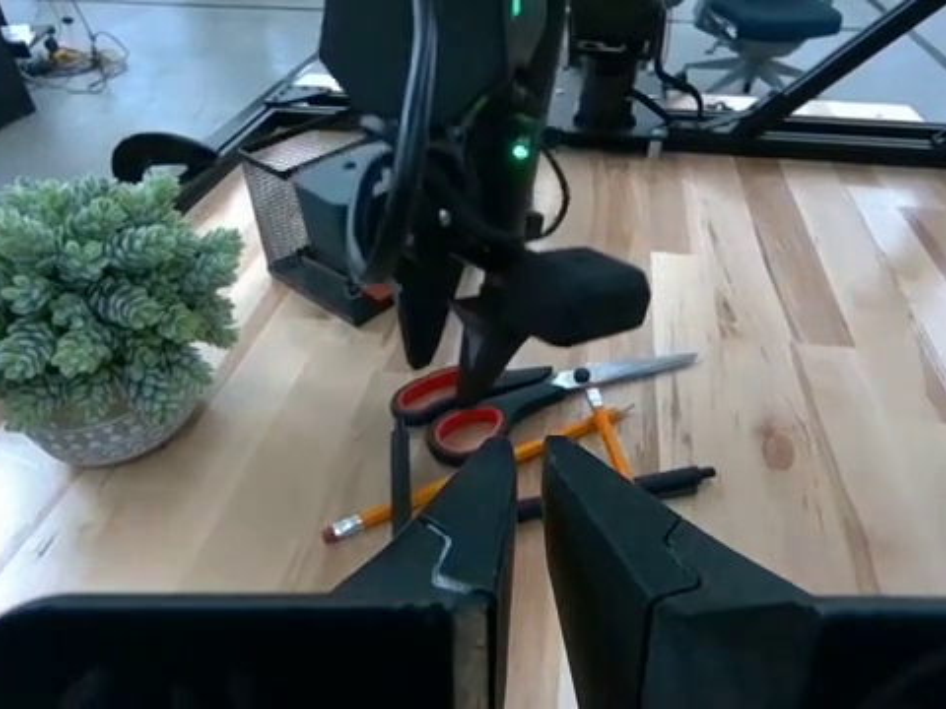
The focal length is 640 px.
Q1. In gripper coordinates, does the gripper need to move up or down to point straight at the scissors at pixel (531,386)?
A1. down

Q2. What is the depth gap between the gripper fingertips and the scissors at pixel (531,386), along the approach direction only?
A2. around 10.3 in

